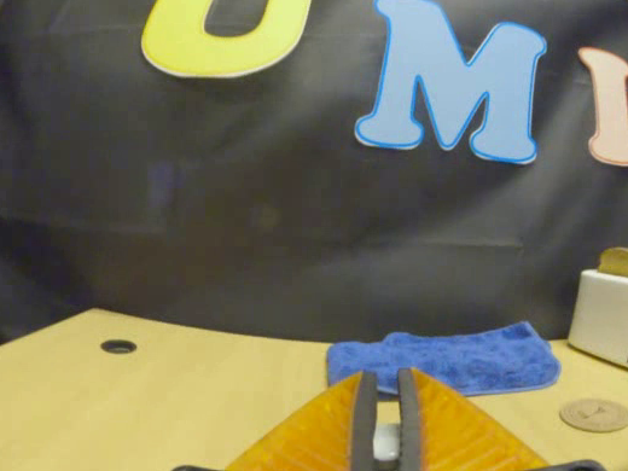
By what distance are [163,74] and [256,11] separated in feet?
0.73

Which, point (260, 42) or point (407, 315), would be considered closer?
point (260, 42)

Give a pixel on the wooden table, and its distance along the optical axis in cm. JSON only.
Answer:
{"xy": [112, 416], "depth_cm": 26.9}

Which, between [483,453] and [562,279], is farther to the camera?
[562,279]

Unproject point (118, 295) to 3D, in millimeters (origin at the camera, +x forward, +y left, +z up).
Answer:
(715, 400, -141)

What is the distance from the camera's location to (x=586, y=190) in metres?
0.70

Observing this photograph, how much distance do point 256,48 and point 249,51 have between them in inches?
0.56

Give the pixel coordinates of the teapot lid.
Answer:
[387, 445]

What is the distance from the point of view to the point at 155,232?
2.297 ft

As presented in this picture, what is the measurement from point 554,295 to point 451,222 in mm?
319

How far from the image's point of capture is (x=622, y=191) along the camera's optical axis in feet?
2.26

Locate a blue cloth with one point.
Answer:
(441,360)

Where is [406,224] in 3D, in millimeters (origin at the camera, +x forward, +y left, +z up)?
(713, -170, 23)

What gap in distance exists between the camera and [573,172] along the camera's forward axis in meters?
0.70

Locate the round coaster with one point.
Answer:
(597,416)

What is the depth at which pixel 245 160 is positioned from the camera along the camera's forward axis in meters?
0.68

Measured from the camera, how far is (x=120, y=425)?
25.7 cm

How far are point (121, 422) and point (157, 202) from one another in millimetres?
505

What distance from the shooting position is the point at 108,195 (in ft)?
2.23

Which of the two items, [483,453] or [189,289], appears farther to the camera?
[189,289]

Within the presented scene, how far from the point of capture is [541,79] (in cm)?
66.9
